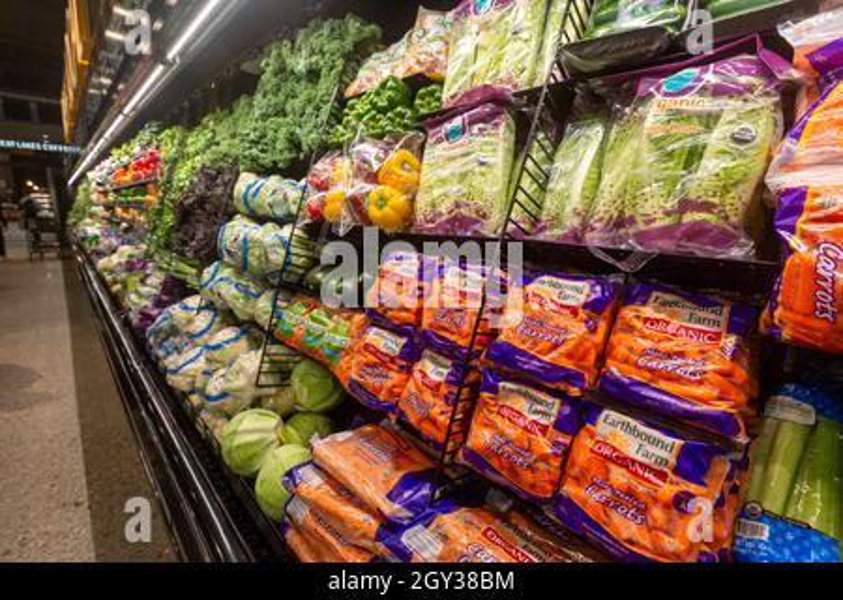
object length the bagged salad greens at (692, 158):
30 centimeters
estimated depth of the bagged salad greens at (692, 158):
66 centimeters
the bagged salad greens at (692, 158) physical width:
21 centimeters
